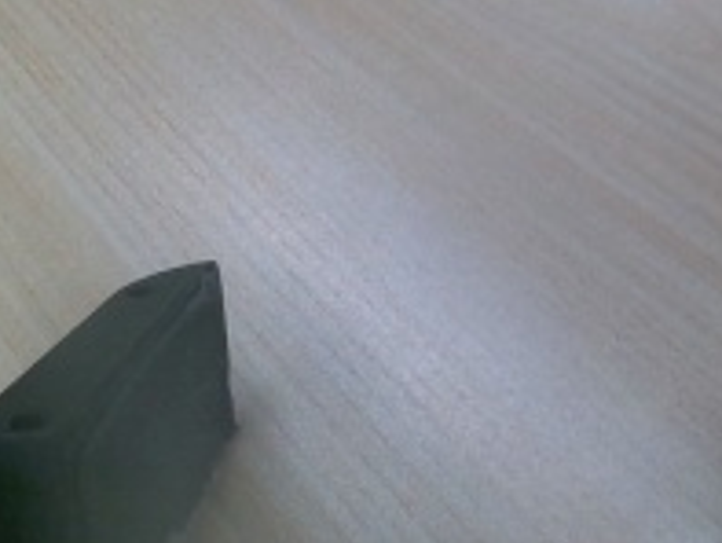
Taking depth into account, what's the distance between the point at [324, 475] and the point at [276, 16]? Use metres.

approx 0.081 metres

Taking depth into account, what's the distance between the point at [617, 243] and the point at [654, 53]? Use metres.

approx 0.038 metres

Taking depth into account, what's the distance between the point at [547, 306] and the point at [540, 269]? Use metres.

approx 0.006 metres

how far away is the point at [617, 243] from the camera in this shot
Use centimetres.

About 11.3 centimetres from the camera.

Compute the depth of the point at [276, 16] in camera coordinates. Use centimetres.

About 14.2 centimetres.

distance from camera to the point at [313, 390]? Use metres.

About 0.108 metres from the camera.

